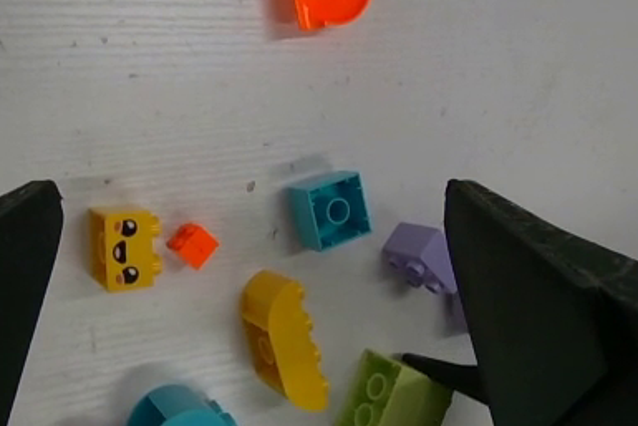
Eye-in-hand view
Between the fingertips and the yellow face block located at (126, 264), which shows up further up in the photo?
The fingertips
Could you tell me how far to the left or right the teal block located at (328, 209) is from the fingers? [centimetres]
3.3 right
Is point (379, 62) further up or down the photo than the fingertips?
Up
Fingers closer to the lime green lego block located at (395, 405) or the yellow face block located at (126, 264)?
yellow face block
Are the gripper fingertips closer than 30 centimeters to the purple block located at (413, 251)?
Yes
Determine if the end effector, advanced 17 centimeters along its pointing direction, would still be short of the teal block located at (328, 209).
No
